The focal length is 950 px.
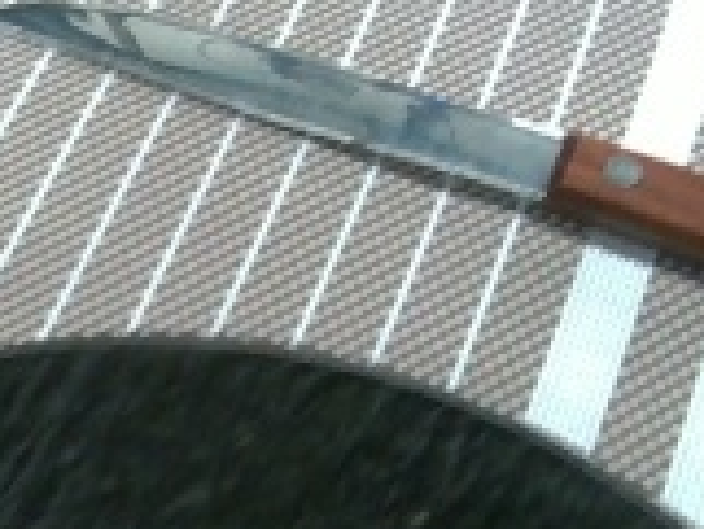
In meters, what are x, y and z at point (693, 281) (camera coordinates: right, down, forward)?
(0.055, 0.003, 0.168)

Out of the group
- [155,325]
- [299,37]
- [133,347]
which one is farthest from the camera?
[299,37]

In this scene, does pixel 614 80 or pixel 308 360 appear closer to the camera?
pixel 308 360

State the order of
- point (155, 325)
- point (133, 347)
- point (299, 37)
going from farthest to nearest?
point (299, 37), point (155, 325), point (133, 347)

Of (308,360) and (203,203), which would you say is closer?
(308,360)

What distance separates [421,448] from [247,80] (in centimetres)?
8.0

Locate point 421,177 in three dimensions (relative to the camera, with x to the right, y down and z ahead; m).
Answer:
(0.011, -0.015, 0.171)

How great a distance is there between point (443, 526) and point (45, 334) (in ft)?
0.23

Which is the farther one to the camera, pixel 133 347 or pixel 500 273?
pixel 500 273

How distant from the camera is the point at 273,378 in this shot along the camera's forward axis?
0.416 ft

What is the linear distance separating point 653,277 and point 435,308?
0.120ft

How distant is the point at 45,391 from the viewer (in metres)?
0.12

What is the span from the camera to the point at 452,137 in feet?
0.57

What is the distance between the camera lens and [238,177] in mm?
166

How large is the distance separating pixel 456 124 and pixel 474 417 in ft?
0.21

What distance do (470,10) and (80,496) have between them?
0.384 ft

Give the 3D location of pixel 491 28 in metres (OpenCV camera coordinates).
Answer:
(0.025, -0.043, 0.186)

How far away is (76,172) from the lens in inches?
6.42

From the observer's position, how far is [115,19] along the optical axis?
0.18 meters

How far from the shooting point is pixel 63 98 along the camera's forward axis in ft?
0.56

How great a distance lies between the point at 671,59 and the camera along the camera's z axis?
7.39 inches

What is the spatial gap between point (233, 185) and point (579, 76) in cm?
6.6

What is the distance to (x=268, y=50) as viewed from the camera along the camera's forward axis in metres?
0.18
